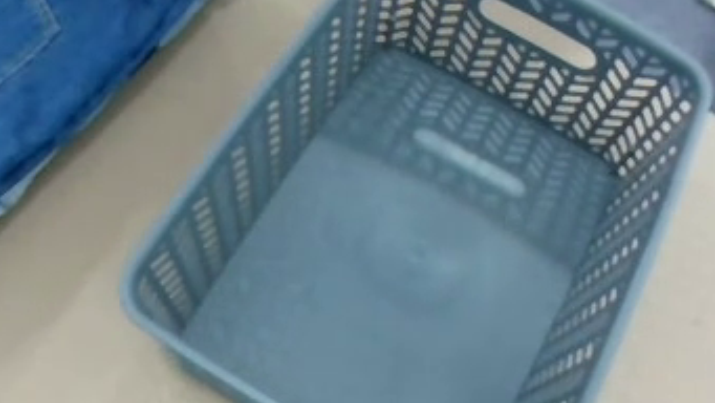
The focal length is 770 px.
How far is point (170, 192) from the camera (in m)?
0.501
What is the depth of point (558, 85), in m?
0.496
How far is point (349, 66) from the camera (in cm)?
50.5
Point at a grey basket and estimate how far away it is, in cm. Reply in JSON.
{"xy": [405, 259], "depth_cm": 49.3}
